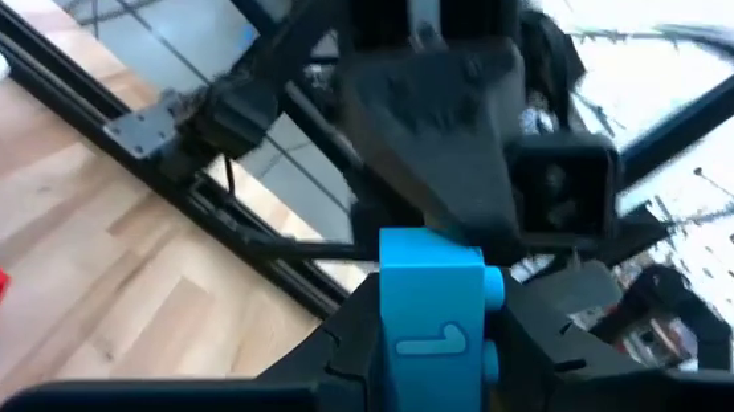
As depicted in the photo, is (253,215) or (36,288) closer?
(36,288)

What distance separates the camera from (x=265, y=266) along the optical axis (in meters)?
0.573

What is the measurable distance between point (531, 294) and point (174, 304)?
433 millimetres

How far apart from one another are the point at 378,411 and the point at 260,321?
0.468m

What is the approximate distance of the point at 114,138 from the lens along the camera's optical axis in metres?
0.502

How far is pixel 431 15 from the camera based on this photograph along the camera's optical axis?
14.5cm

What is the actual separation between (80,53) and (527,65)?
585 millimetres

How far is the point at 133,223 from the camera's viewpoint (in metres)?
0.472

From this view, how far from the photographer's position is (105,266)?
0.414 meters

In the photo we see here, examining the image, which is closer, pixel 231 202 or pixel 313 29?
pixel 313 29

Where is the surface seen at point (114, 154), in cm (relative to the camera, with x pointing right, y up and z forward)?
(-29.2, 6.0, 51.0)

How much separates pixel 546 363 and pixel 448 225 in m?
0.039

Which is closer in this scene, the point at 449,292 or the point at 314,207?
the point at 449,292

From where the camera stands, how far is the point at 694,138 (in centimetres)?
43.1

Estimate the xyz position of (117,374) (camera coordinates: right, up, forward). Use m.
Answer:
(-0.206, -0.139, 0.360)

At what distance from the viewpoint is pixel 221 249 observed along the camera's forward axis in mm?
549

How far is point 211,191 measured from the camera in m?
0.575

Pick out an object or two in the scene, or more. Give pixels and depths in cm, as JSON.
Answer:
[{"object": "small blue brick", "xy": [432, 329], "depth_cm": 8.2}]
